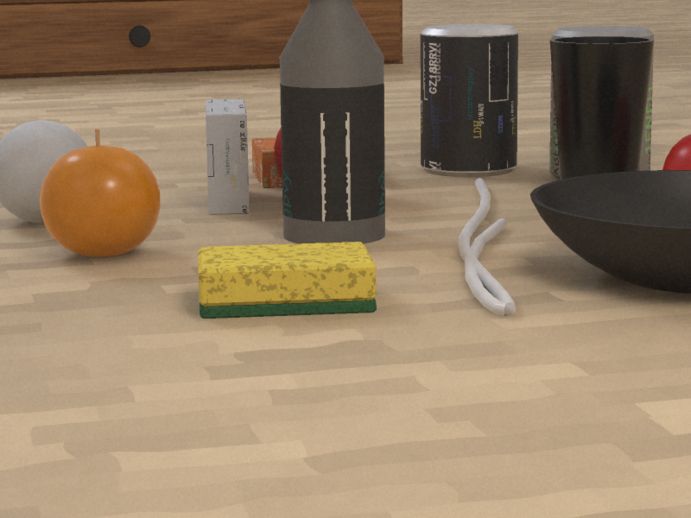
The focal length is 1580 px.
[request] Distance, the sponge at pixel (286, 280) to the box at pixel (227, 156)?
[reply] approx. 0.284m
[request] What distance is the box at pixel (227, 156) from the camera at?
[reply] approx. 1.041m
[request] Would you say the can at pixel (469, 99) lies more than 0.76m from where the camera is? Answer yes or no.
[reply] yes
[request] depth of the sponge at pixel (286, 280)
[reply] approx. 0.773m
